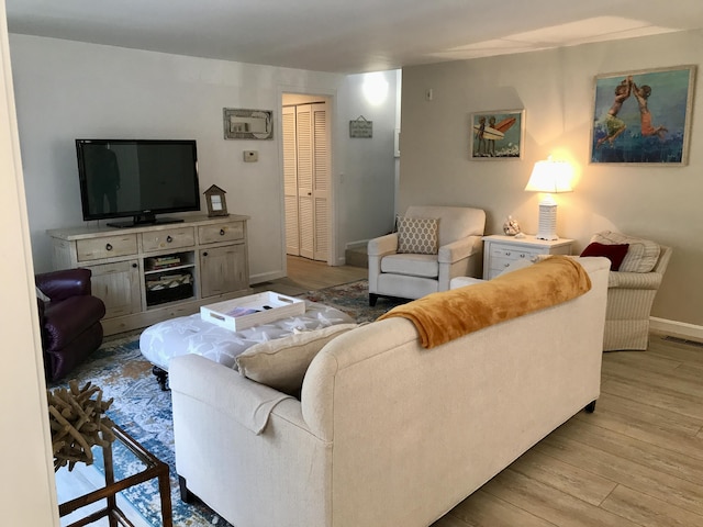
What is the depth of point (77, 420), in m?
1.376
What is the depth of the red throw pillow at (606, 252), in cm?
414.5
